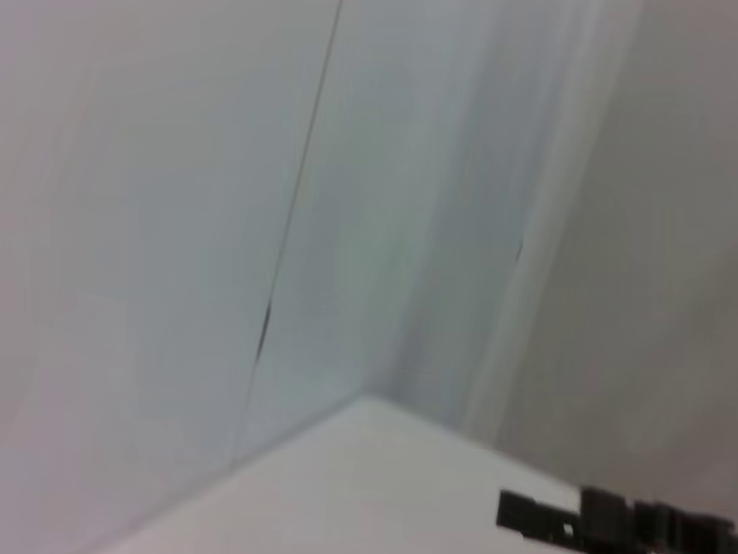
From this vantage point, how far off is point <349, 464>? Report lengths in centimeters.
72.0 centimeters

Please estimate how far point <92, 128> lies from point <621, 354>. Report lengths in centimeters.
110.1 centimeters

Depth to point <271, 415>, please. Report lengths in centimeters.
65.3 centimeters

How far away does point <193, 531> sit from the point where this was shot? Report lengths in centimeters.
56.8 centimeters

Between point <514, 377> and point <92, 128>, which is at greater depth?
Point <514, 377>

